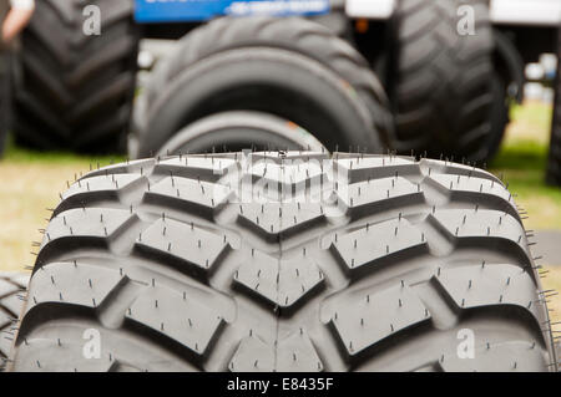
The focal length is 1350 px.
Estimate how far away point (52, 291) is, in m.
1.576
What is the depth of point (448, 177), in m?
1.730
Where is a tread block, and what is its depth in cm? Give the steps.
Location: (374, 315)
Opposite edges: (333, 327), (421, 303)
Apparent span = √((421 − 333)² + (327 − 303)²) = 91 px
Real span ≈ 10.3 cm
Distance from the camera = focal length × real span / apparent span = 1350 × 10.3 / 91 = 152.8 cm
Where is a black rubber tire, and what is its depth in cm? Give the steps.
Location: (286, 268)
Opposite edges: (35, 268), (536, 268)
Apparent span = 536 − 35 = 501 px
Real span ≈ 58.4 cm
Distance from the camera = focal length × real span / apparent span = 1350 × 58.4 / 501 = 157.4 cm
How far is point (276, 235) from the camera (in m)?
1.593
